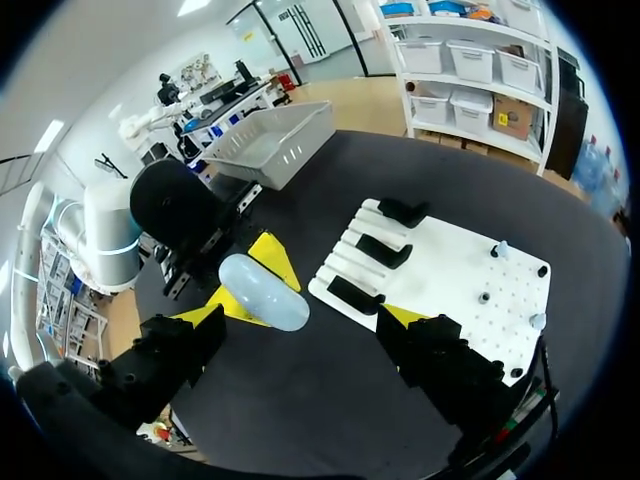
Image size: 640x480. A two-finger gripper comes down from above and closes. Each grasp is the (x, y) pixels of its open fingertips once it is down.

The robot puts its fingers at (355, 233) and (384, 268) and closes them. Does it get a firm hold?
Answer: No

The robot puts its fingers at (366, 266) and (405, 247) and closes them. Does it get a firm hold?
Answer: No

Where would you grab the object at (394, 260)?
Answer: [[375, 271], [392, 241]]

